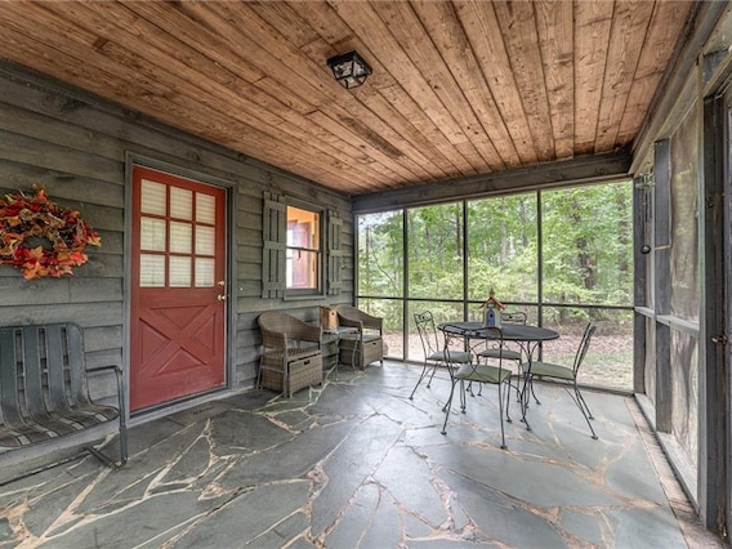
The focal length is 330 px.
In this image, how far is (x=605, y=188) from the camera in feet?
20.0

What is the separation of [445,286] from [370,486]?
531 centimetres

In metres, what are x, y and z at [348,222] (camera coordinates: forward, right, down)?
(5.40, -0.30, -0.85)

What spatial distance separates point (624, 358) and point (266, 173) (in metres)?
5.80

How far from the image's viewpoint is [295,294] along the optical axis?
4.45 metres

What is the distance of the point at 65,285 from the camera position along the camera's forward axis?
2.33 metres

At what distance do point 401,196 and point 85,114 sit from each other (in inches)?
145

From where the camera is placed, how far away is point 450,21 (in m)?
1.79

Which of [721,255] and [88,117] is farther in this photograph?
[88,117]

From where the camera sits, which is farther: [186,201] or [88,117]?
[186,201]

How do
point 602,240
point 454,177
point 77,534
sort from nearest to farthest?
point 77,534, point 454,177, point 602,240

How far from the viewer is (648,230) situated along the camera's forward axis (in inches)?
130

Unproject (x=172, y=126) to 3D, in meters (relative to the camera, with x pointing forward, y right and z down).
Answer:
(2.97, -1.78, -1.35)

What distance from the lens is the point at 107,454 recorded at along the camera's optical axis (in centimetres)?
227

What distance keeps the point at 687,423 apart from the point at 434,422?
1696 mm

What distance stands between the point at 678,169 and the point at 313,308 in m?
3.90

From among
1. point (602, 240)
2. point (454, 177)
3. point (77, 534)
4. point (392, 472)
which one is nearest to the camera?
point (77, 534)

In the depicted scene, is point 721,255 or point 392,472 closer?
point 721,255

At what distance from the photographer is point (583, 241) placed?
6.19 metres

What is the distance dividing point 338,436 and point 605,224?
6.04 meters

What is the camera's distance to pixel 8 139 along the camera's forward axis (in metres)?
2.09

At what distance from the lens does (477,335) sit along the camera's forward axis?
2.87m

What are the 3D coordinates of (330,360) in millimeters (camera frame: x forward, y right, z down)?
(4815, -528, 1249)
